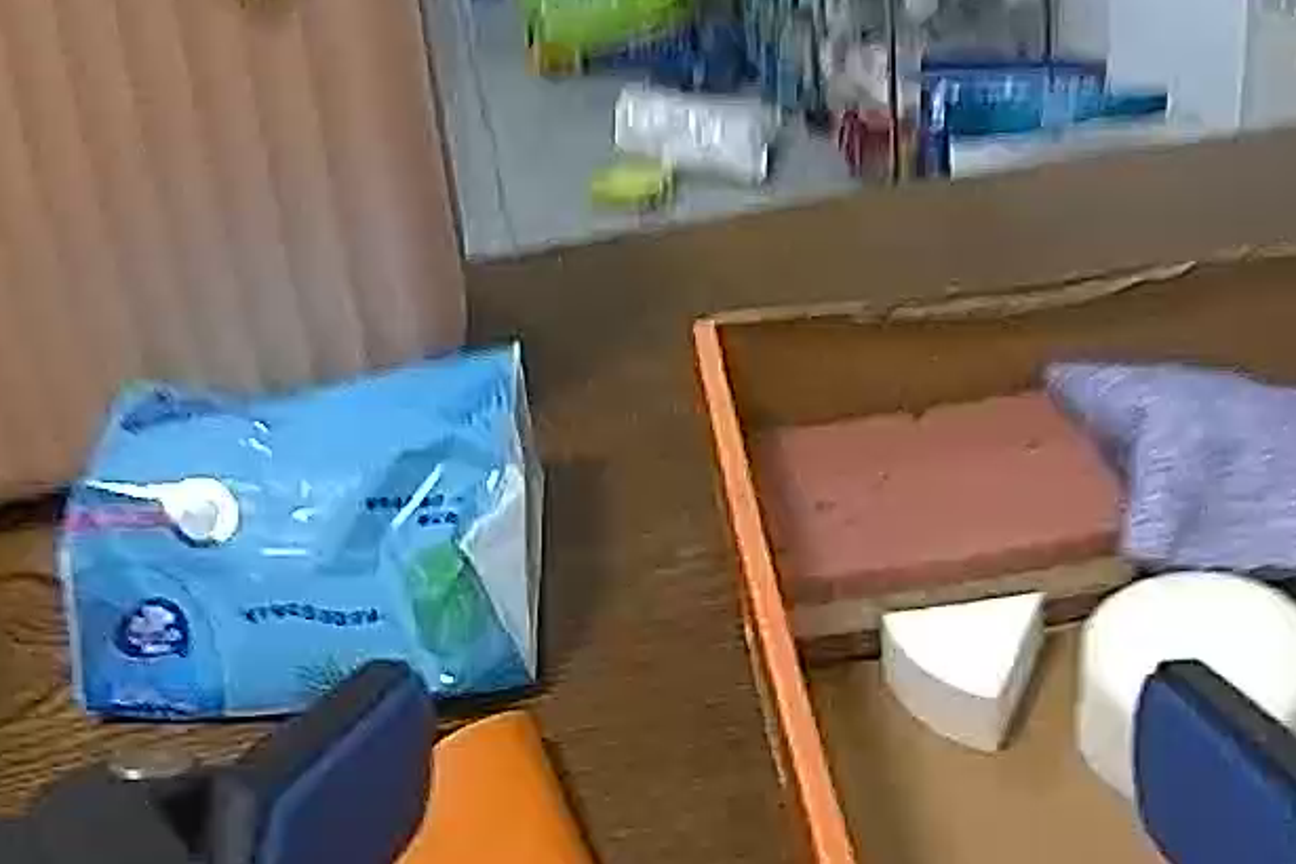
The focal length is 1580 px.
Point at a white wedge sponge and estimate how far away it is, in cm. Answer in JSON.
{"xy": [966, 669], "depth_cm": 38.7}
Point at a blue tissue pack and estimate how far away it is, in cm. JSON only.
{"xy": [312, 563], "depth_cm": 39.6}
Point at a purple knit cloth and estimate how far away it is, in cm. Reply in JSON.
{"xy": [1292, 479], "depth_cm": 42.4}
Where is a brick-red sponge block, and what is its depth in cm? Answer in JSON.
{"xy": [934, 511], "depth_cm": 42.6}
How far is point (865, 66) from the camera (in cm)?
234.0
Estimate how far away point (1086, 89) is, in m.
2.018
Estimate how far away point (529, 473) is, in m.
0.447
